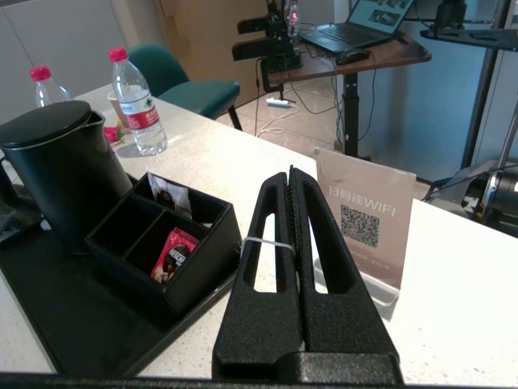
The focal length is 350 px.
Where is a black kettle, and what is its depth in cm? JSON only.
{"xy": [51, 142], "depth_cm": 42.7}
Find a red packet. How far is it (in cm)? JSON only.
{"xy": [178, 247], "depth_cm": 42.3}
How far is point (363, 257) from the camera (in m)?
0.388
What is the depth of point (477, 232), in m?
0.429
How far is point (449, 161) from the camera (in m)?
1.520
